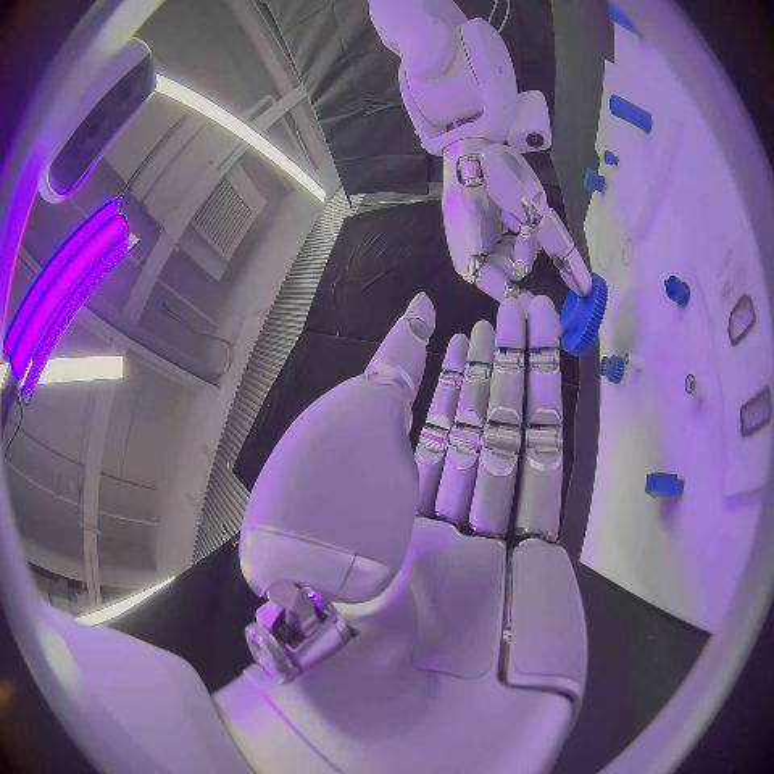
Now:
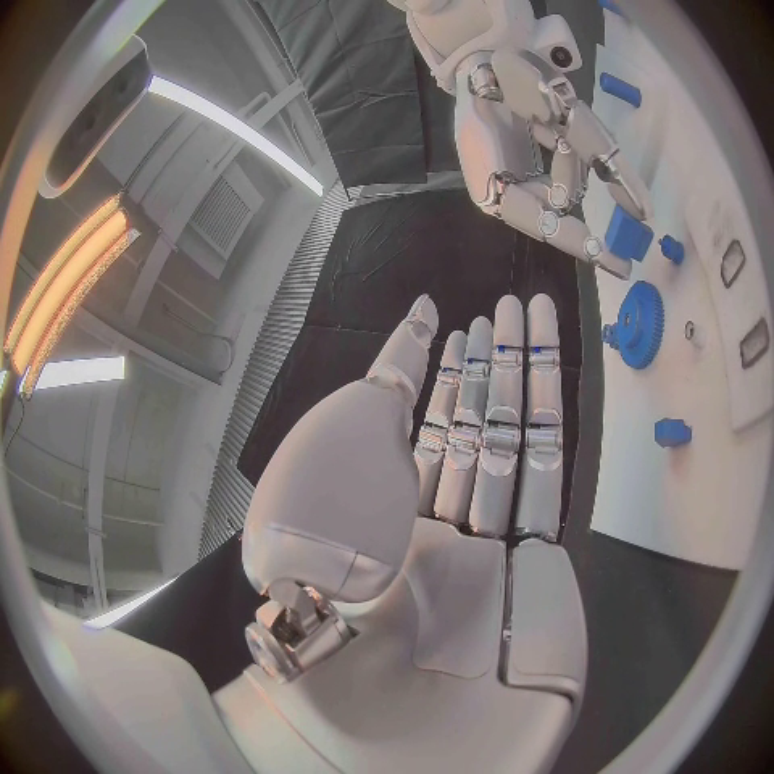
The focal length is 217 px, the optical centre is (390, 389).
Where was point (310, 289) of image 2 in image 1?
[310, 295]
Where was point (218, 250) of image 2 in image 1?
[219, 252]
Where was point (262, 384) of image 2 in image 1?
[260, 389]
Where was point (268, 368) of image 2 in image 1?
[266, 373]
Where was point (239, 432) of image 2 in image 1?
[236, 436]
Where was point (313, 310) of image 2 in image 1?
[313, 316]
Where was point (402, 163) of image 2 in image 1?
[404, 172]
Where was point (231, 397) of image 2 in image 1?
[229, 400]
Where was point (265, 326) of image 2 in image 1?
[264, 330]
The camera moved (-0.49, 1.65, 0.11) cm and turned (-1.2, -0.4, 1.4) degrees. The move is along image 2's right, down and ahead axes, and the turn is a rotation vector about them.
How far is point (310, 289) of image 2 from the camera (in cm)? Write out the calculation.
Same point in image 1: (310, 295)
Lens distortion: too large to triangulate
Depth by eye ≈ 129.9 cm
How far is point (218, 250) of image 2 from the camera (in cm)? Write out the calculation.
Same point in image 1: (219, 252)
Lens distortion: too large to triangulate
Depth by eye ≈ 145.3 cm
